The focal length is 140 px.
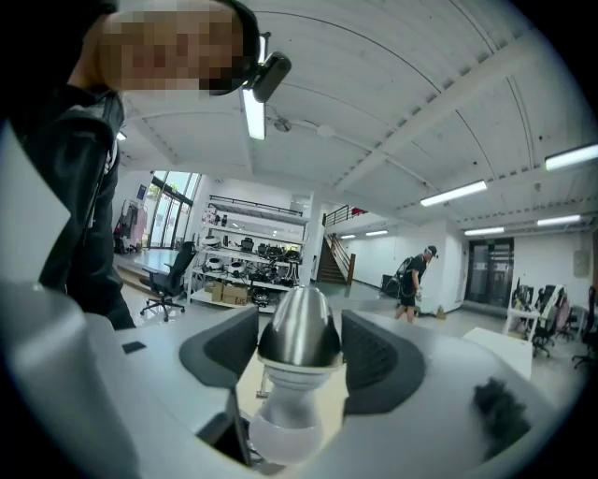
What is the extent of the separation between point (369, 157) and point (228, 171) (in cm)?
286.2

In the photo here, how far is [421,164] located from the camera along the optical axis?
1.737 metres

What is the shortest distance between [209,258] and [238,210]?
1.090 m

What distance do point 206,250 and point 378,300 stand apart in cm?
426.6

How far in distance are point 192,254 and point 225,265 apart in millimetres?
869

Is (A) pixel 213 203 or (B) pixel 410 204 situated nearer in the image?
(A) pixel 213 203

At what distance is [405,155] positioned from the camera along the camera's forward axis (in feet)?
5.590

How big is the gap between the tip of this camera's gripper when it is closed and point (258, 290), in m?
2.743

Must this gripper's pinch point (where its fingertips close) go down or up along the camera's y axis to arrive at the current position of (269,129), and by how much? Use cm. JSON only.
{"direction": "up", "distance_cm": 169.4}

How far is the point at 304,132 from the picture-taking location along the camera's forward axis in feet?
5.790

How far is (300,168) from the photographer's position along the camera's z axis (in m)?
2.737

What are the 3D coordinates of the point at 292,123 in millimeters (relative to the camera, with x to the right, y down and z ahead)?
(-122, -1577, 1590)

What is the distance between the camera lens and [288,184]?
297.8 centimetres

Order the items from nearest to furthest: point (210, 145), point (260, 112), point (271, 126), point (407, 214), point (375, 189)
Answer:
point (260, 112), point (271, 126), point (210, 145), point (375, 189), point (407, 214)

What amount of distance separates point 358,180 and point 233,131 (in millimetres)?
2518

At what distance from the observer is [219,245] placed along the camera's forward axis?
240.3 centimetres

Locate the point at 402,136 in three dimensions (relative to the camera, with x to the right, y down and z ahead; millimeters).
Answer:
(1217, -1257, 1268)

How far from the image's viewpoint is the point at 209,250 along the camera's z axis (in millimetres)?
2109

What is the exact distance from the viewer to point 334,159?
2.274 meters

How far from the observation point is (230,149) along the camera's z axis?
7.494 ft

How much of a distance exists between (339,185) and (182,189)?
7.283 metres

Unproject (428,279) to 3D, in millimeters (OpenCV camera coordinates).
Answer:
(3698, 1158, 3234)

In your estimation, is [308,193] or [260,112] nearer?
[260,112]

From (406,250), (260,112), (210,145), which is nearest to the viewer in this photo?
(260,112)

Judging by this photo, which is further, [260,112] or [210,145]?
[210,145]

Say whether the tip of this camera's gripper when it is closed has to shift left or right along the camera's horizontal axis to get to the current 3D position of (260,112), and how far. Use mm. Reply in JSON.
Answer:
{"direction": "left", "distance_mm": 416}

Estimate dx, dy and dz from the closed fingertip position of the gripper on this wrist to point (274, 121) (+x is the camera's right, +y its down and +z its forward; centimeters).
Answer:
(-37.7, -169.7, 149.8)
